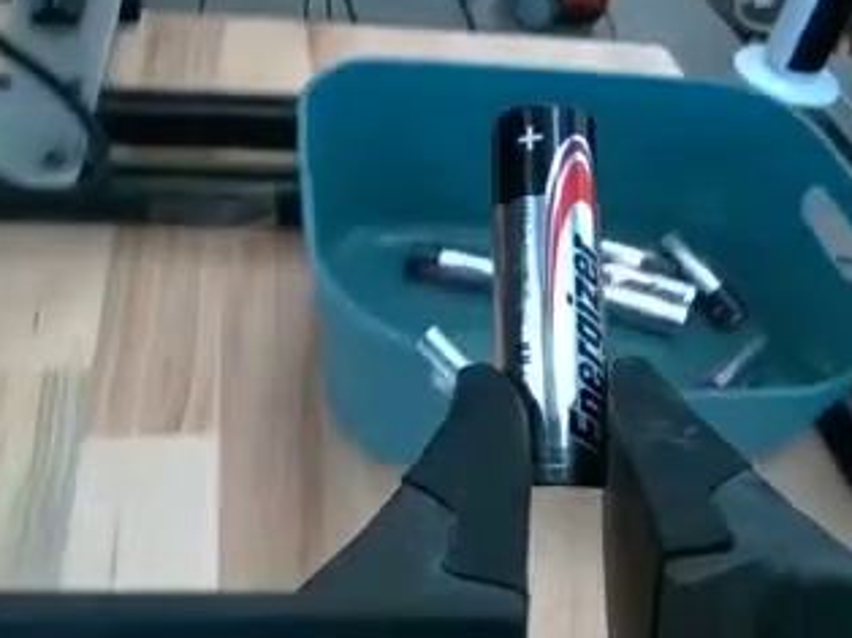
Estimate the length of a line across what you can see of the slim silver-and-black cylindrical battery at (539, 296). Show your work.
Actual size ≈ 1.3 cm
Endpoints: (496, 298), (601, 294)
Apparent size = sqrt((601 - 496)^2 + (298 - 294)^2) = 105 px
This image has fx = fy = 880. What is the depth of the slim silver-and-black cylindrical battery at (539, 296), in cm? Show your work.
Distance from the camera = focal length * actual size / apparent size = 880 * 1.3 / 105 = 10.9 cm
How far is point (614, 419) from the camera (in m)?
0.087
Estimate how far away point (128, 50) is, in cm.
45.3
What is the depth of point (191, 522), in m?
0.268
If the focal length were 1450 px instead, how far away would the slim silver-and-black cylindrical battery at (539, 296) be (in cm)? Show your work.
Distance from the camera = focal length * actual size / apparent size = 1450 * 1.3 / 105 = 18.0 cm
